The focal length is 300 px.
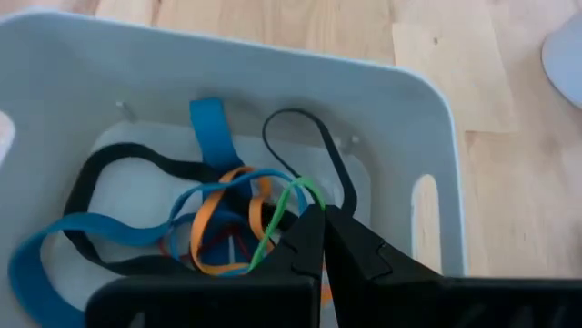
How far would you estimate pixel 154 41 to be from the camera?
130 millimetres

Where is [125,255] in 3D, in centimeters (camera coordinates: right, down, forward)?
(-9.1, 4.9, 15.9)

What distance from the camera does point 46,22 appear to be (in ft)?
0.409

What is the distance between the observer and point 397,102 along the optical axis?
0.459ft

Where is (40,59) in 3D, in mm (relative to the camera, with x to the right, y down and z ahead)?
(-116, -49, 135)

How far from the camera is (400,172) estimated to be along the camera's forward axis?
15.7cm

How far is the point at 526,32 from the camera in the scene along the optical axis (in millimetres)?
255

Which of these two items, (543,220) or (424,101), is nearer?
(424,101)

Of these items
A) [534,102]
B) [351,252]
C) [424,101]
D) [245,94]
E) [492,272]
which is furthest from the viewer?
[534,102]

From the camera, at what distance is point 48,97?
14.5 centimetres

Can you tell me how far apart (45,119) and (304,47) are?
0.170 m

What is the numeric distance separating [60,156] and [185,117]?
0.069 metres

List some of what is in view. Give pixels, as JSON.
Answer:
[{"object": "green rubber band", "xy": [293, 196]}]

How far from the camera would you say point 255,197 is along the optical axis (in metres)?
0.154

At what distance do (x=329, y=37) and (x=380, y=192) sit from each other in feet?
0.435

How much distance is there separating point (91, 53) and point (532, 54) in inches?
12.67

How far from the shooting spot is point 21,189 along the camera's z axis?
14.0 cm

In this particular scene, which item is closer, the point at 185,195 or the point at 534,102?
the point at 185,195
